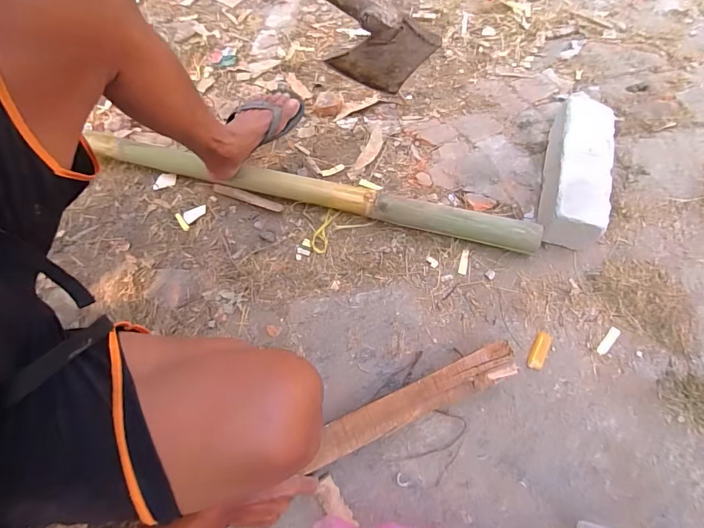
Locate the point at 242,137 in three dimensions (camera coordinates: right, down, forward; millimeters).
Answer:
(-226, -261, 791)

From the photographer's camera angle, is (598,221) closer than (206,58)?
Yes

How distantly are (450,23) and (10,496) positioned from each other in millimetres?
1399

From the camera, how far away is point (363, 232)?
83.3cm

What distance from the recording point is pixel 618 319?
722 mm

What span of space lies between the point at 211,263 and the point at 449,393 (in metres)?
0.546

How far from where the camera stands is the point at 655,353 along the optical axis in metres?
0.692

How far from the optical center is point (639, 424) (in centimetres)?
64.1

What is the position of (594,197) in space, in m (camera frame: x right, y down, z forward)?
(0.454, -0.125, 0.718)

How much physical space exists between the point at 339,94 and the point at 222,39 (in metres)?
0.480

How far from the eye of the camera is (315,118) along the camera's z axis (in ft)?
3.362

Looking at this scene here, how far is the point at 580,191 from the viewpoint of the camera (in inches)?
28.38

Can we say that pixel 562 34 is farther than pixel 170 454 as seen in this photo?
Yes

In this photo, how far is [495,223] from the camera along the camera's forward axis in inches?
29.34

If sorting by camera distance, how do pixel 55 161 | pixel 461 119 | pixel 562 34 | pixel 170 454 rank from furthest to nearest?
pixel 562 34 > pixel 461 119 > pixel 55 161 > pixel 170 454

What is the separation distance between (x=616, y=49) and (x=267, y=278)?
1147mm

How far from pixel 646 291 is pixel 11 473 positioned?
3.185ft

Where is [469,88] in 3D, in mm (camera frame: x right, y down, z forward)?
(319, -475, 1034)

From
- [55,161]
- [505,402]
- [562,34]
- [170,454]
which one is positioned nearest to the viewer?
[170,454]

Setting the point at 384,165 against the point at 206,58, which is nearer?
the point at 384,165

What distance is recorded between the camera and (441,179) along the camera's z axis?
884mm

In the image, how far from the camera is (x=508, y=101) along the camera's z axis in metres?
0.996

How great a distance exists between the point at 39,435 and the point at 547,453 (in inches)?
27.12
